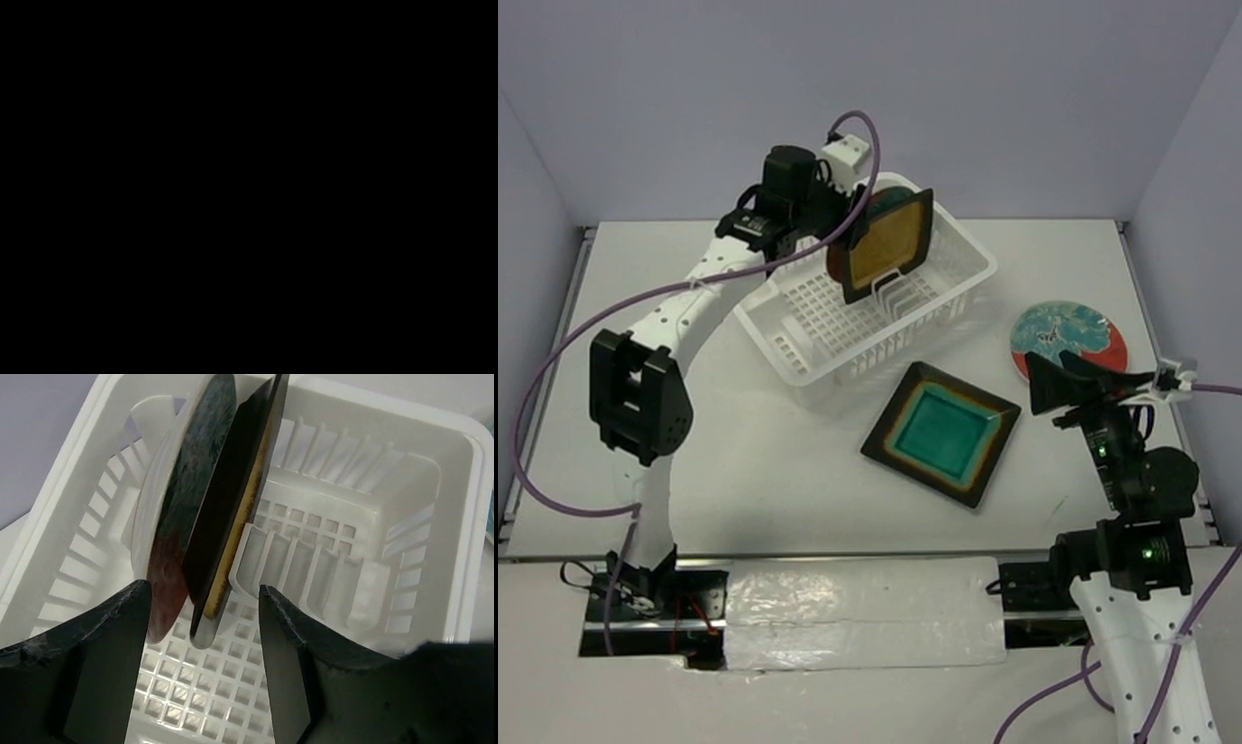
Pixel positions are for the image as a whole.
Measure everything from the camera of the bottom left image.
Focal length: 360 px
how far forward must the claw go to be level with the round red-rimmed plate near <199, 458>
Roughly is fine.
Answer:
about 9 cm
